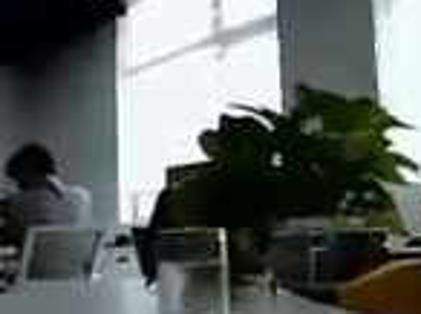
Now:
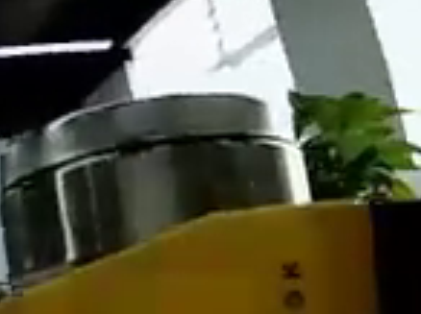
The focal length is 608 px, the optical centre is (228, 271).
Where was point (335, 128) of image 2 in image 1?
[340, 128]
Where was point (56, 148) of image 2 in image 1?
moved
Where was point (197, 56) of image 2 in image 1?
[191, 26]
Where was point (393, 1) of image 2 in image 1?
[398, 19]
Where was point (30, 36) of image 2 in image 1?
out of view
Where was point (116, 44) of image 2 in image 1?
out of view
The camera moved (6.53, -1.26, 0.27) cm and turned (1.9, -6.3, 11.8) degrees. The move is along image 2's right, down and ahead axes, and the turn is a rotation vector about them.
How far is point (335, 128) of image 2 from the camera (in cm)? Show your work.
Same point in image 1: (340, 128)
Lens distortion: too large to triangulate
Depth by eye ≈ 97.9 cm
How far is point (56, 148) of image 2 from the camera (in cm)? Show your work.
Same point in image 1: it moved, so can't triangulate
Depth by eye ≈ 8.2 cm
